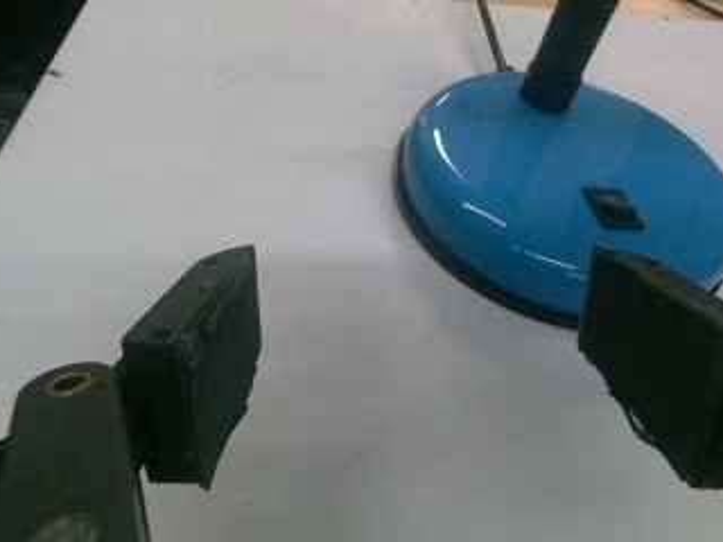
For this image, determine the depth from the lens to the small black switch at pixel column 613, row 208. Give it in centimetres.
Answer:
Depth: 17.3 cm.
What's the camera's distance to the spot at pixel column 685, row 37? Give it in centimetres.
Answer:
I'd say 35.6 cm.
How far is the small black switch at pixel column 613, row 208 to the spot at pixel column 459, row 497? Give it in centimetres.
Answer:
Just about 11.3 cm.
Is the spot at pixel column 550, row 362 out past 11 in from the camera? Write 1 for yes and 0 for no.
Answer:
0
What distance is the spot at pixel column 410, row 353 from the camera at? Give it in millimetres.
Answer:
It's 156 mm away.
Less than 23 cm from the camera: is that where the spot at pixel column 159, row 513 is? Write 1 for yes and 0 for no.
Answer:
1
